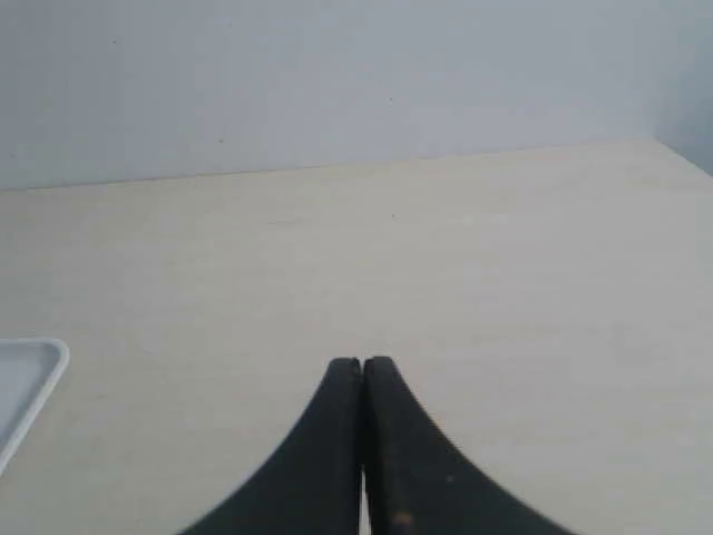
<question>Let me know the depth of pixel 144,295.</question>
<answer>47.3 cm</answer>
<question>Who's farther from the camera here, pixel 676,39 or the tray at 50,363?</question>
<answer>Pixel 676,39</answer>
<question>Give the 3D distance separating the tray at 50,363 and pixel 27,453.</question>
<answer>7.9 cm</answer>
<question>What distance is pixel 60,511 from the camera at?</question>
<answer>30.6 cm</answer>
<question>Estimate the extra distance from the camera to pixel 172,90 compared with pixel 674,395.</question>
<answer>27.1 cm</answer>
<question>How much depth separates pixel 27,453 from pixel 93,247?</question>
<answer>20.4 cm</answer>
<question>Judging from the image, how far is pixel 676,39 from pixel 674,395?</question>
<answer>45.0 cm</answer>
